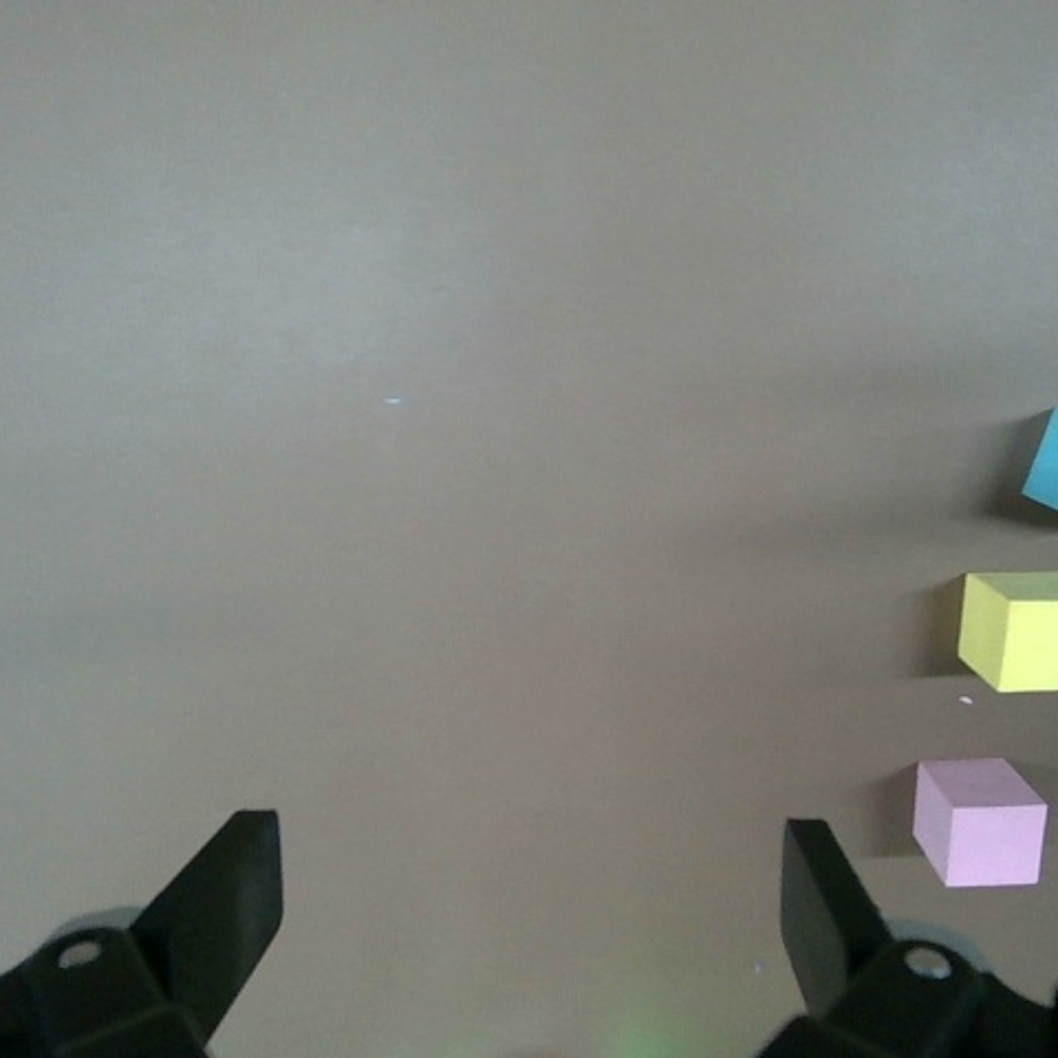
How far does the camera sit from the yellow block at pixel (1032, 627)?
The yellow block at pixel (1032, 627) sits about 20.0 in away.
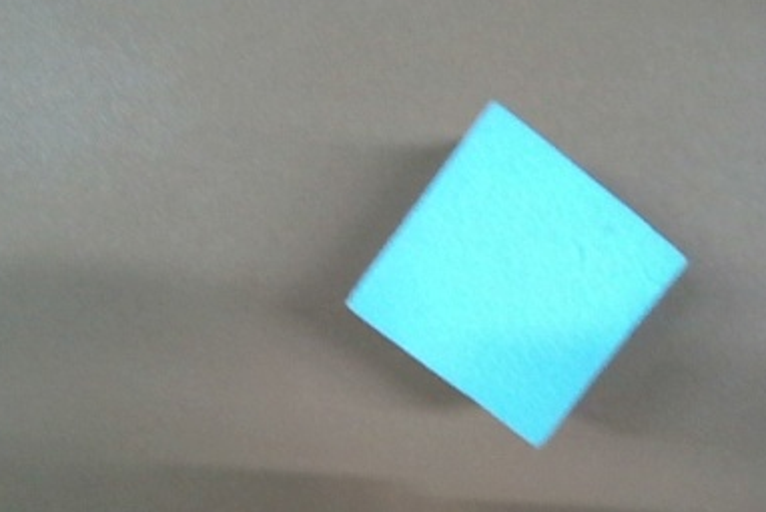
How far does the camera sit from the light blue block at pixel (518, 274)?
The light blue block at pixel (518, 274) sits about 7.0 in away.
